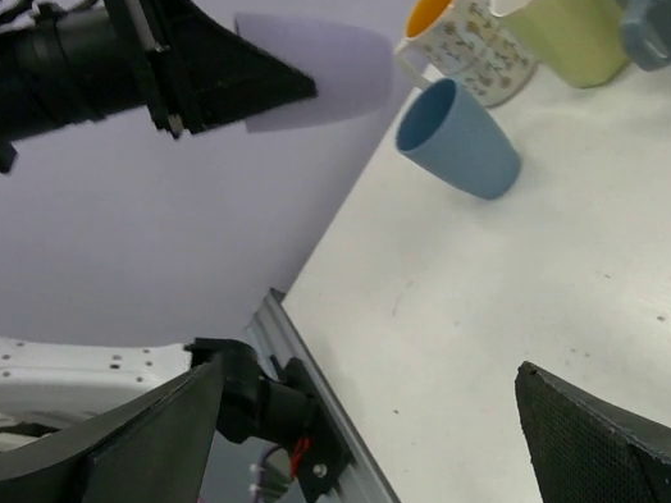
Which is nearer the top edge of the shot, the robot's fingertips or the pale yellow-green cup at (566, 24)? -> The pale yellow-green cup at (566, 24)
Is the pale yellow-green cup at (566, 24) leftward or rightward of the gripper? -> Right
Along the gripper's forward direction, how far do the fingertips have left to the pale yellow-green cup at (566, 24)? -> Approx. 0.33 m
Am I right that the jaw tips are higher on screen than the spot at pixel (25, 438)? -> Yes
